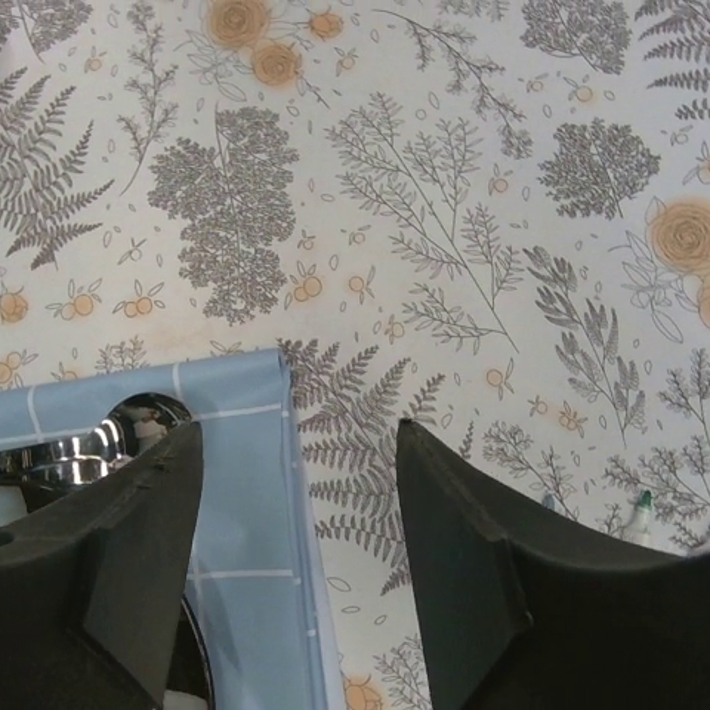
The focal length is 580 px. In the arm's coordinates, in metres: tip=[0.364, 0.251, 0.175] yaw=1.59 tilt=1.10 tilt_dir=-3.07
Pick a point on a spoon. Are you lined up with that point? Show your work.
Spoon: at (53, 459)
Spot straight below the gripper: (332, 465)
Gap right in the picture: about -0.147 m
Gap up in the picture: about 0.002 m
Picture right, in the arm's axes = (cos(yaw), sin(yaw)) = (cos(1.59), sin(1.59)) = (-0.019, 1.000)
Picture up, in the arm's axes = (-sin(yaw), cos(yaw)) = (-1.000, -0.019)
Move = gap right * picture right + gap up * picture up = -0.147 * (-0.019, 1.000) + 0.002 * (-1.000, -0.019) = (0.001, -0.147) m
New position = tip + move = (0.364, 0.251) + (0.001, -0.147) = (0.365, 0.104) m
Distance to move = sqrt(0.001^2 + (-0.147)^2) = 0.147 m
Lined up (within 0.02 m)? 0.147 >= 0.02, so no
